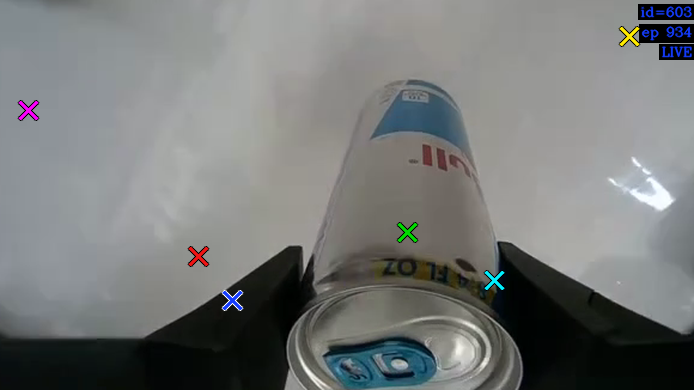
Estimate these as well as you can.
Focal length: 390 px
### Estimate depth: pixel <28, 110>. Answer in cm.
The depth is 22.7 cm.

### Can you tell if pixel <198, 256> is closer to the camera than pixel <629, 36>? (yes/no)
No

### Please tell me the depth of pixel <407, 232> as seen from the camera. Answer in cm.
Pixel <407, 232> sits about 8.6 cm away.

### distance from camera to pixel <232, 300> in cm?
Roughly 7.2 cm.

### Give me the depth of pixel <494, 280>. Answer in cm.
Estimated at 8.4 cm.

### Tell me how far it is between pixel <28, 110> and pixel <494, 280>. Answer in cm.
It comes to 27.2 cm.

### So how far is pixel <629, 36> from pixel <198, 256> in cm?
The distance is about 29.7 cm.

